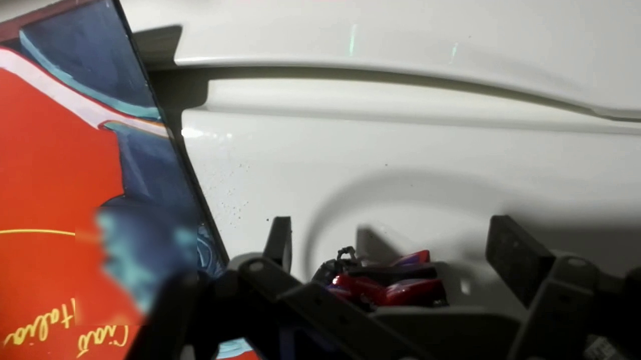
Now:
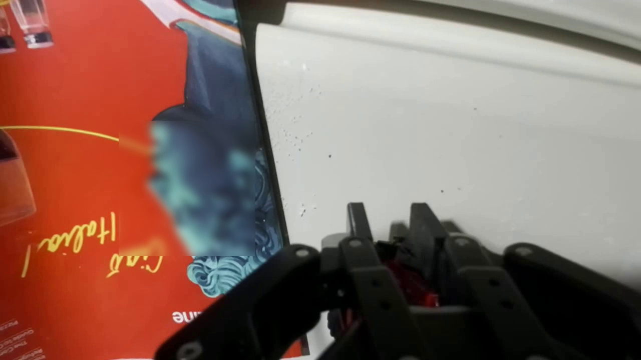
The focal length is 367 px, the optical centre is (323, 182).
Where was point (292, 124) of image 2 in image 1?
[228, 197]
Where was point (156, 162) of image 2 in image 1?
[107, 248]
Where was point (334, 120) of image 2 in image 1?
[265, 189]
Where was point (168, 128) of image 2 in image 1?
[112, 217]
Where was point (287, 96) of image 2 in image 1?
[219, 173]
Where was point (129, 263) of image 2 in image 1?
[97, 341]
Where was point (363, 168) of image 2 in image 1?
[297, 227]
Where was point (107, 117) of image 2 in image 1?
[52, 214]
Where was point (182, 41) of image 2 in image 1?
[112, 139]
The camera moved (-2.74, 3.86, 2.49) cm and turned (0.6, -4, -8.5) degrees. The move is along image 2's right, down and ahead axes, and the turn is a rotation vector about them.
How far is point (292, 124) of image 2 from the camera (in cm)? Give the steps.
In image 1: (228, 197)
Lens distortion: small
With the camera's turn undone = (228, 197) rotated by (-0.6, 4, 8.5) degrees = (253, 188)
Disparity in y = 188 - 124 = 64 px
Pixels from centre = 188 - 182 = 6 px
Depth = (focal length * move down - pixels from centre * move ahead) / disparity = (367 * 3.86 - 6 * 2.49) / 64 = (1416.62 - 14.94) / 64 = 1401.68 / 64 = 21.9 cm
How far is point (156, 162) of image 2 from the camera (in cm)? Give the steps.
In image 1: (107, 248)
Lens distortion: small
With the camera's turn undone = (107, 248) rotated by (-0.6, 4, 8.5) degrees = (133, 220)
Disparity in y = 220 - 162 = 58 px
Pixels from centre = 220 - 182 = 38 px
Depth = (focal length * move down - pixels from centre * move ahead) / disparity = (367 * 3.86 - 38 * 2.49) / 58 = (1416.62 - 94.62) / 58 = 1322 / 58 = 22.8 cm
